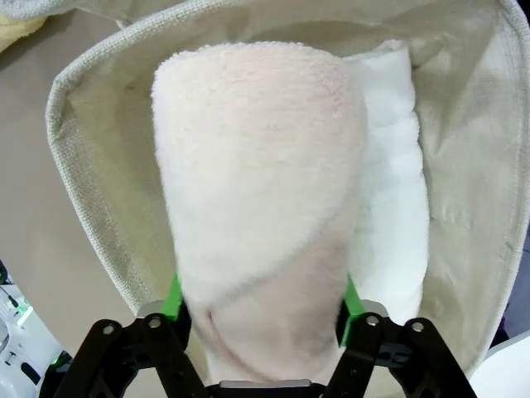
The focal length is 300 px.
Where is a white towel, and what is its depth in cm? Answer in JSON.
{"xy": [260, 122], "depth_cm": 7.5}
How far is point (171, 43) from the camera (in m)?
0.112
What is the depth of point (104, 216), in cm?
12.9
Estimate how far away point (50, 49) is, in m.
0.193
